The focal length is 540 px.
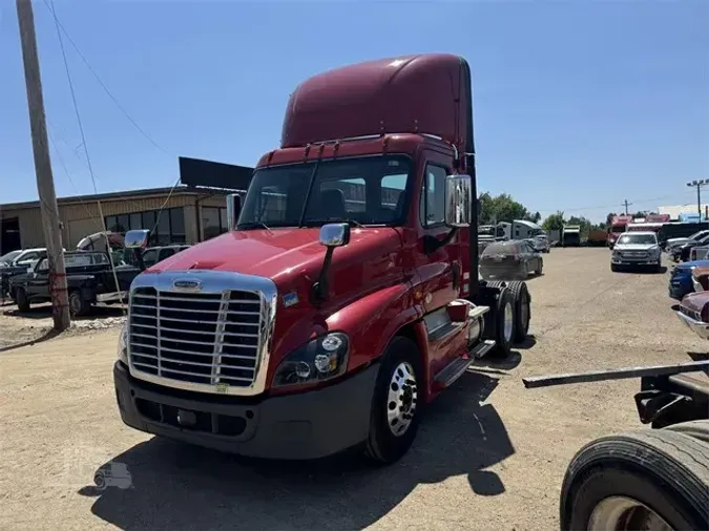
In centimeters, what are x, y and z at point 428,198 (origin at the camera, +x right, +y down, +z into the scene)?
(72, -66, 526)

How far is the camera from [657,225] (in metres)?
46.4

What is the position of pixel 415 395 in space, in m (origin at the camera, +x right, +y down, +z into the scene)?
(0.52, 1.12, 4.61)

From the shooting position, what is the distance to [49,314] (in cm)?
1623

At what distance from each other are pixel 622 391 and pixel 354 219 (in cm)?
387

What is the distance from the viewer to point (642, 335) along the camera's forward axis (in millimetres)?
9508

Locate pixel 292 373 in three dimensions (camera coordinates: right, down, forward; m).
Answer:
(-0.43, 0.75, 3.71)

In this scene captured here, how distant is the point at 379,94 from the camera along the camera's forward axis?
5863 mm

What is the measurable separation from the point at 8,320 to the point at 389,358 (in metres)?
14.8

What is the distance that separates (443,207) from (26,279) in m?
15.3

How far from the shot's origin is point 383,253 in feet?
15.0

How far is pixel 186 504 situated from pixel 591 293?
15053mm

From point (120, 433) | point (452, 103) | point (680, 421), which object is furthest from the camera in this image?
point (452, 103)

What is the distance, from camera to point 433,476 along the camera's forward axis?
4.18 metres

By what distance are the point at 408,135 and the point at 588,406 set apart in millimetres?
3480

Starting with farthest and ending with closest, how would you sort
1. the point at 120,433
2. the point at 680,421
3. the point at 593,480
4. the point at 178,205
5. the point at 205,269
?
the point at 178,205 > the point at 120,433 > the point at 205,269 > the point at 680,421 > the point at 593,480

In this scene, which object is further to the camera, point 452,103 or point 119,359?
point 452,103

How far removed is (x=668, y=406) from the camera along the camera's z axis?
11.0 ft

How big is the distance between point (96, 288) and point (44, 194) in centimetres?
345

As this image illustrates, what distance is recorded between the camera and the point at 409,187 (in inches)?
198

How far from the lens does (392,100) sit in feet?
19.2

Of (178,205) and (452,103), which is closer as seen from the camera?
(452,103)
